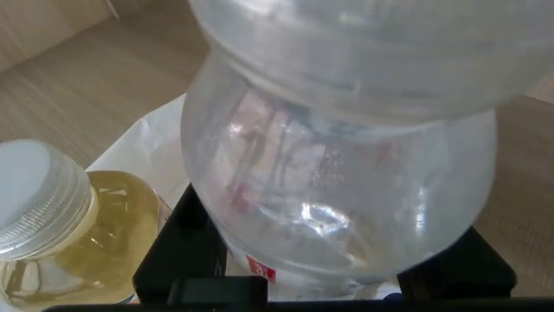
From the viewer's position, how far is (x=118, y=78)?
1.426 ft

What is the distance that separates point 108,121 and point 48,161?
1.097 feet

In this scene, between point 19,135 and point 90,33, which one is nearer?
point 19,135

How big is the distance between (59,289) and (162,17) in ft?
1.918

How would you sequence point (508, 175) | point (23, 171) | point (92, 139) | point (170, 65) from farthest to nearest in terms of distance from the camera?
point (170, 65), point (92, 139), point (508, 175), point (23, 171)

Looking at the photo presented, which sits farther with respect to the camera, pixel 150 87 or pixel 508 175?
pixel 150 87

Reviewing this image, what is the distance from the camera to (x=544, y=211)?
24.5 centimetres

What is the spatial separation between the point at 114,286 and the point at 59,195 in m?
0.047

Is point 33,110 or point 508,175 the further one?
point 33,110

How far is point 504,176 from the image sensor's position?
0.268m

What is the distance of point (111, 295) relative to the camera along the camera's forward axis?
10.7 centimetres

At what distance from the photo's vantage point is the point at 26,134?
368mm

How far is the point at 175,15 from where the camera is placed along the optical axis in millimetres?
569

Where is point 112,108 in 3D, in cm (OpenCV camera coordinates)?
(-22.5, -6.3, 38.8)

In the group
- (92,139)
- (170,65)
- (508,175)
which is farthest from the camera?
(170,65)

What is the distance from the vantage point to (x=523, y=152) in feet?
0.933

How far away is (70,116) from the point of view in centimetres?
38.5

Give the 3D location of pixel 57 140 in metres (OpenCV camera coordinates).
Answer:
(-0.278, -0.017, 0.357)

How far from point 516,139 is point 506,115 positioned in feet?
0.114

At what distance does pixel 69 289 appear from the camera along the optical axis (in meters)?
0.106

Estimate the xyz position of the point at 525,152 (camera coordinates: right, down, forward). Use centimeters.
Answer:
(26.0, -0.2, 28.5)

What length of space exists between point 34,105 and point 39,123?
1.99 inches

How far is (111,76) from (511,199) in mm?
535
